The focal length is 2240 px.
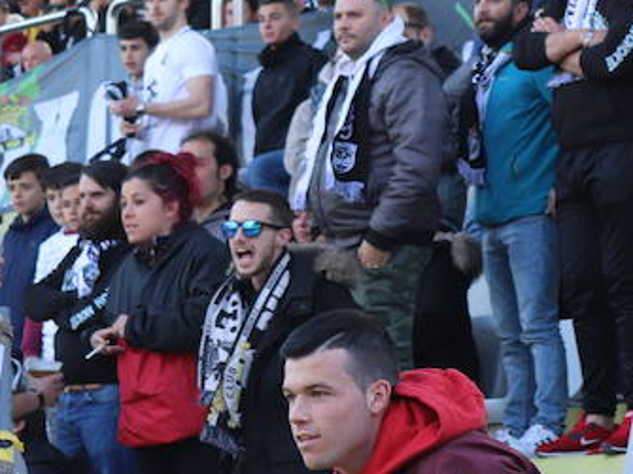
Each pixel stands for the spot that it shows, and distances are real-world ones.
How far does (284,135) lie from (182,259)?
242cm

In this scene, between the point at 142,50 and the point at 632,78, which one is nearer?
the point at 632,78

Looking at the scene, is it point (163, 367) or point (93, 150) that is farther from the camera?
point (93, 150)

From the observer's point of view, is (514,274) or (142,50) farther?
(142,50)

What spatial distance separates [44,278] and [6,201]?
13.3ft

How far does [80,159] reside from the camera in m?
12.3

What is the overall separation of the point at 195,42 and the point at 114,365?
274cm

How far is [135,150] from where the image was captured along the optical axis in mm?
10668

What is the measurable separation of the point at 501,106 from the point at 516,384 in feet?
3.41

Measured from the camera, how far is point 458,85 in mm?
8805

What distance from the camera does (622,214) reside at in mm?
7618

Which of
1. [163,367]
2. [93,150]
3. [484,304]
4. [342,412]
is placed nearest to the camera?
[342,412]

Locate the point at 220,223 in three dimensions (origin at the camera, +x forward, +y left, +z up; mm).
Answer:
(8261, 356, 49)

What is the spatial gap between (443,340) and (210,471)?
1.17 m

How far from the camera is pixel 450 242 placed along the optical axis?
8.37 meters

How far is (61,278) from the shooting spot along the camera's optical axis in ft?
28.0

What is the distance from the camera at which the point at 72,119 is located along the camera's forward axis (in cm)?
1249

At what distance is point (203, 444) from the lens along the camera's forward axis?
298 inches

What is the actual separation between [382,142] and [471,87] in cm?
46

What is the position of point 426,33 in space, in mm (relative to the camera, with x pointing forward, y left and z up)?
(9431, -463, 862)

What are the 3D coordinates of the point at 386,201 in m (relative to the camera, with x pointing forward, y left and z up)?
(8.02, -0.25, 0.13)

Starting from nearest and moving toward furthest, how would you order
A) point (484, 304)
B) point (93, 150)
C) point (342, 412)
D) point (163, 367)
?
1. point (342, 412)
2. point (163, 367)
3. point (484, 304)
4. point (93, 150)

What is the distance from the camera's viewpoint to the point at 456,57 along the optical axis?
9.63 meters
